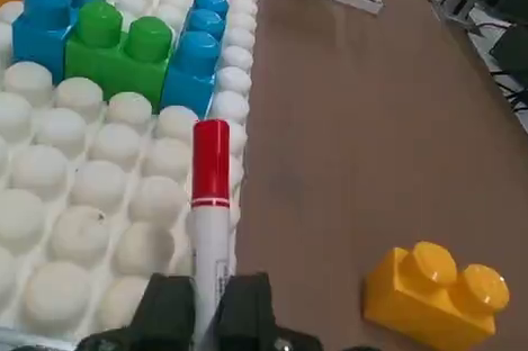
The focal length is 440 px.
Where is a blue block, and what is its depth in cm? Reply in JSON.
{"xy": [190, 73], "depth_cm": 27.4}
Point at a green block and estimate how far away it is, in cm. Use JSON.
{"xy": [125, 62], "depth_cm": 26.8}
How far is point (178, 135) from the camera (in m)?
0.268
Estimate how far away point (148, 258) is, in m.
0.203
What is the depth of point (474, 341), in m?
0.247
